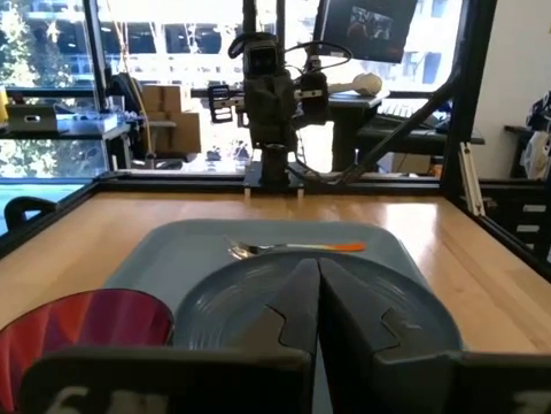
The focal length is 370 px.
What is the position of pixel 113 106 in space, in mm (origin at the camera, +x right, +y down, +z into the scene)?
(-1004, -621, 2309)

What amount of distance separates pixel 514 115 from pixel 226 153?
2.209 meters

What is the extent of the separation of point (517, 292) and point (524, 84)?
283.9 centimetres

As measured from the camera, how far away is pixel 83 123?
1867 millimetres

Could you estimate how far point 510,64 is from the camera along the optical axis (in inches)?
101.94

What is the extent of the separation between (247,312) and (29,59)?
3.508 meters

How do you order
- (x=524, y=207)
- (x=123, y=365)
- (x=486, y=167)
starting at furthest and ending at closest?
(x=486, y=167) > (x=524, y=207) > (x=123, y=365)

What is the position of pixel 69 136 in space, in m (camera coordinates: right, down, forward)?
(-1.011, -0.346, 1.831)

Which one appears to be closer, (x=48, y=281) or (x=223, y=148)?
(x=48, y=281)

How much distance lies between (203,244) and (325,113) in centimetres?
29.2

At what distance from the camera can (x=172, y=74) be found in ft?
9.898

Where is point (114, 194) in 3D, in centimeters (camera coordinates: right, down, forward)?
(-32.9, -2.5, 76.1)

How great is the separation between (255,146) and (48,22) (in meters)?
3.053

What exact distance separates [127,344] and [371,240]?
406mm

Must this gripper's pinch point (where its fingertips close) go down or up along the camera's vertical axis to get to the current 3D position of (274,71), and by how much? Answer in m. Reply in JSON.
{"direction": "up", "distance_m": 0.237}

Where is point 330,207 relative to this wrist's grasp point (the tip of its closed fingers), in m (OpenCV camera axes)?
(0.091, -0.019, 0.594)

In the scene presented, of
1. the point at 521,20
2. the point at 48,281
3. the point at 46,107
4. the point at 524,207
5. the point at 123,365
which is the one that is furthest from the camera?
the point at 521,20

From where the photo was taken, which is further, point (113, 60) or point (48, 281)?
point (113, 60)

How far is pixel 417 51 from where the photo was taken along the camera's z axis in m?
2.997

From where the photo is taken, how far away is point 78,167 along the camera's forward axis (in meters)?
3.194

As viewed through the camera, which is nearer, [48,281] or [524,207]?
[48,281]

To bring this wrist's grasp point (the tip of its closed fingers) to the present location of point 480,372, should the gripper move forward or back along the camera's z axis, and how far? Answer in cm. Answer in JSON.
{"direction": "back", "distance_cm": 7.5}

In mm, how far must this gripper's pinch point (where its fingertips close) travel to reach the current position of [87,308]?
176

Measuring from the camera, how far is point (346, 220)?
0.643 metres

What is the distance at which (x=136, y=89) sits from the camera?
97.11 inches

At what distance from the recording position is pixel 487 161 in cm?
285.6

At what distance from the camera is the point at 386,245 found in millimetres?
541
